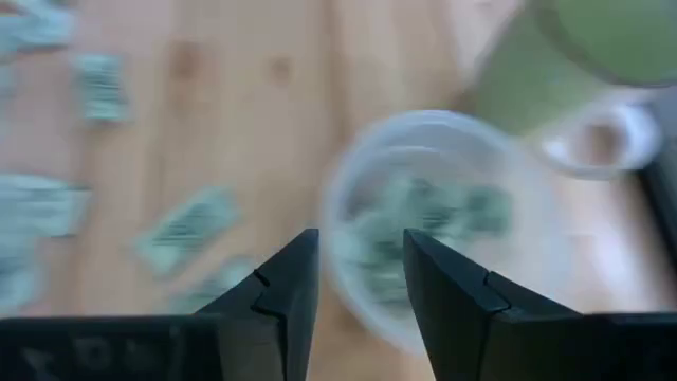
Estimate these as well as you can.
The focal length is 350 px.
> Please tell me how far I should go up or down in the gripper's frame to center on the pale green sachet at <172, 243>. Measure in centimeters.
down 4.3
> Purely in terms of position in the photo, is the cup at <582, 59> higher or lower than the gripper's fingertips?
Higher.
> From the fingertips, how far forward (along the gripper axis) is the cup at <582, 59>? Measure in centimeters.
7.9
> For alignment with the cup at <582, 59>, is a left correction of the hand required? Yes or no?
No.
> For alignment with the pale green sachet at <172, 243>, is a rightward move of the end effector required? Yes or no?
No.
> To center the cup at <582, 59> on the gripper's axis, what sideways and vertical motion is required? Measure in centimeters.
right 10.7 / up 5.6
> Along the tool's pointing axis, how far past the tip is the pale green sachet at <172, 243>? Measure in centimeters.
7.6
